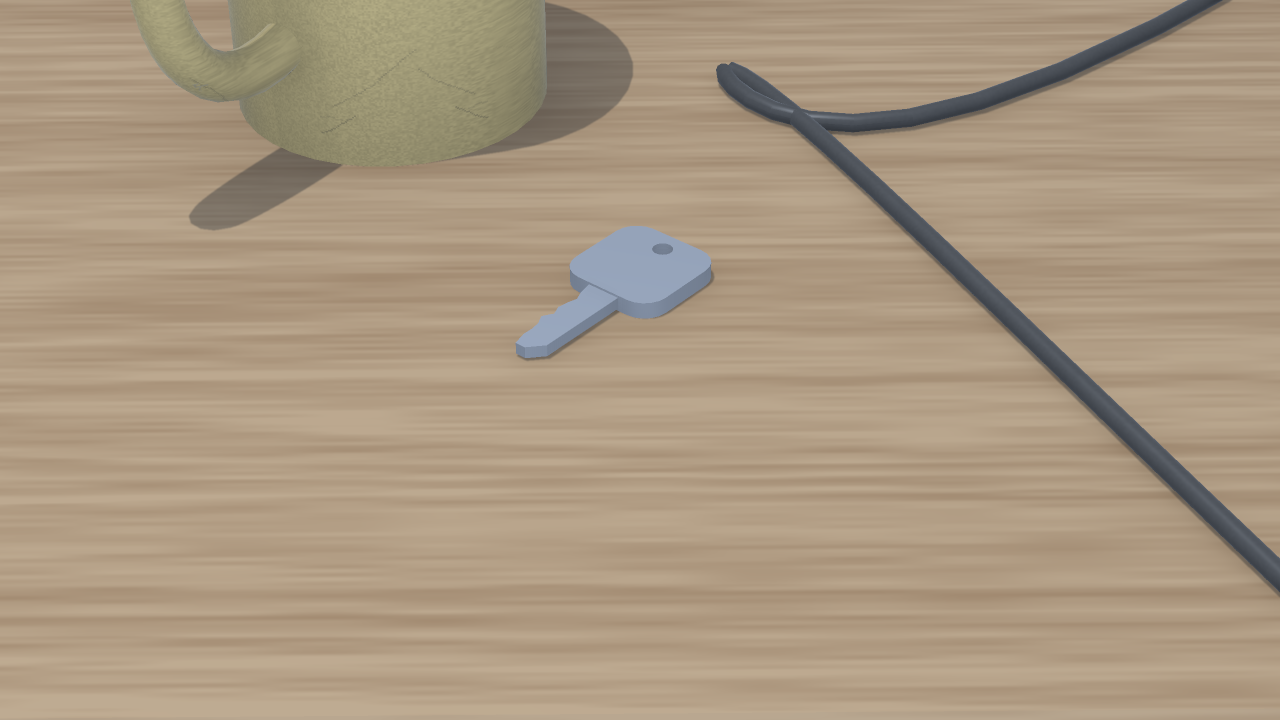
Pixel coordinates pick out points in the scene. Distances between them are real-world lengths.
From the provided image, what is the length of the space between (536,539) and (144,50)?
193 mm

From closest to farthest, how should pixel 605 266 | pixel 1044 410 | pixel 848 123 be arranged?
pixel 1044 410
pixel 605 266
pixel 848 123

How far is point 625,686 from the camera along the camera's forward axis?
35.7 centimetres

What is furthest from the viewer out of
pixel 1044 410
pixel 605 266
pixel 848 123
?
pixel 848 123

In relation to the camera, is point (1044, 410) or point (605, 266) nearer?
point (1044, 410)

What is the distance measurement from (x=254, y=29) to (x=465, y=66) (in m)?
0.043

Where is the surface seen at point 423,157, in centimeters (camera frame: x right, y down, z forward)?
(-4.4, -4.1, 48.1)

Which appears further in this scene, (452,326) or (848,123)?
(848,123)

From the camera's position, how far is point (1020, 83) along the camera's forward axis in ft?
1.646

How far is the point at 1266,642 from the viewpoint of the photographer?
364 mm

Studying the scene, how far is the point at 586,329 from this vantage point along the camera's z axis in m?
0.433

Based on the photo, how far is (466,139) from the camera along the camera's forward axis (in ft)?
1.586

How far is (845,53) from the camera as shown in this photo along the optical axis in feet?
1.707

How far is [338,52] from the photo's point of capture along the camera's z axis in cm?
46.7

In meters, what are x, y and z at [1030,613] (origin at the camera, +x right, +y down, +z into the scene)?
(0.061, 0.040, 0.370)

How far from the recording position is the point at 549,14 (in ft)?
1.758

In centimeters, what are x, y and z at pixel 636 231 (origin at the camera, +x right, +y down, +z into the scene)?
(-0.1, -2.5, 45.4)

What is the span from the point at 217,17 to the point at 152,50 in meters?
0.096

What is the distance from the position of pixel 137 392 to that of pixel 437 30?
99mm

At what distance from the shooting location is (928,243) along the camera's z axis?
1.483ft

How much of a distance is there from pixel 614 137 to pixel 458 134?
3.3cm

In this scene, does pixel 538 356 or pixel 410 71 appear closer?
pixel 538 356

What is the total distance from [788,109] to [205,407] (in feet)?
0.480
